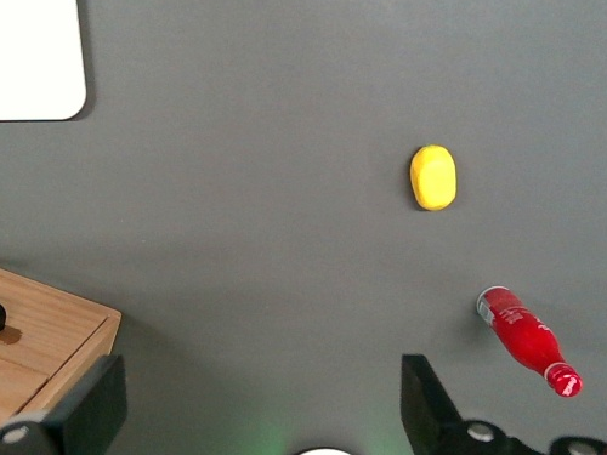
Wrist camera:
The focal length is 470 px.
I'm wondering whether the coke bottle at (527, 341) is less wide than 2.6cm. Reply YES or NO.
NO
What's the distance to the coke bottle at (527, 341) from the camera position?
roughly 50.6cm
